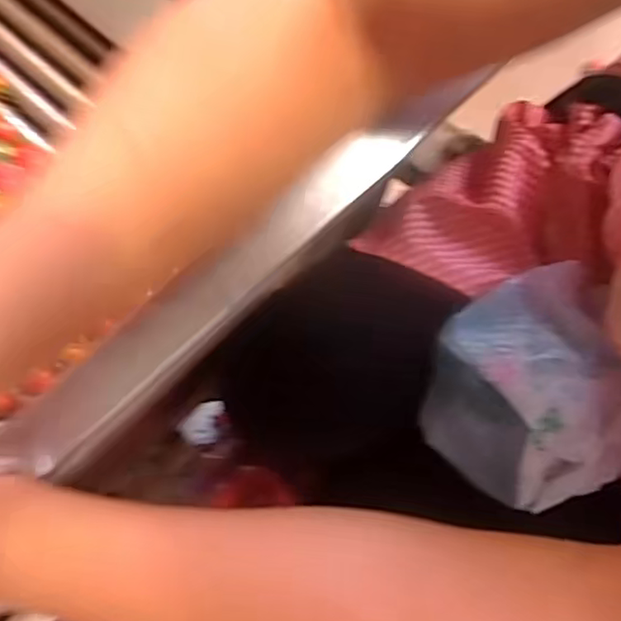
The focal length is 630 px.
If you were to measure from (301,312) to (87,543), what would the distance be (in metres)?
0.277

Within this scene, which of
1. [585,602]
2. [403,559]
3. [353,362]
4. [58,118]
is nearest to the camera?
[585,602]

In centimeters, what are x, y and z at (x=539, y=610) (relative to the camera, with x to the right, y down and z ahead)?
(7.1, 9.4, 19.6)

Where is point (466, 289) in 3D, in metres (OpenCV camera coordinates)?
(0.099, -0.013, 0.403)

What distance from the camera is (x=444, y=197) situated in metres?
0.425

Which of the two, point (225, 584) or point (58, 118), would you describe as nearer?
point (225, 584)

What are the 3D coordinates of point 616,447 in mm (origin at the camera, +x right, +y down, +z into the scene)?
(170, 76, 353)

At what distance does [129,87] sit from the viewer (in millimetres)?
229

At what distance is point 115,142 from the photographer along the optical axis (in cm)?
22.5

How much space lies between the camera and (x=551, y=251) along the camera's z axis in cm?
40.7

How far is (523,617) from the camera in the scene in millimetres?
193

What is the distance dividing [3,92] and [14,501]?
1.498 ft

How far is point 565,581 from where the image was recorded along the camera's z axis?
0.677 feet

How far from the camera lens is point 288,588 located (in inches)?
8.41

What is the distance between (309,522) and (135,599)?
0.228 ft

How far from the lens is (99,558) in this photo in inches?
9.22

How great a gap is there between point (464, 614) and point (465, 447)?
19.9 cm

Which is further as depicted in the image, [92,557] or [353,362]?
[353,362]

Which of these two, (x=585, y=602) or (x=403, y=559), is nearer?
(x=585, y=602)

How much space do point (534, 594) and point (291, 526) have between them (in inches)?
3.50

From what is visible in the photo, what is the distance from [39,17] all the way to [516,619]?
675 mm

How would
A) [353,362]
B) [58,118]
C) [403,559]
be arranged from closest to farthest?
[403,559] < [353,362] < [58,118]

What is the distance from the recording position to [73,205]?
8.71 inches
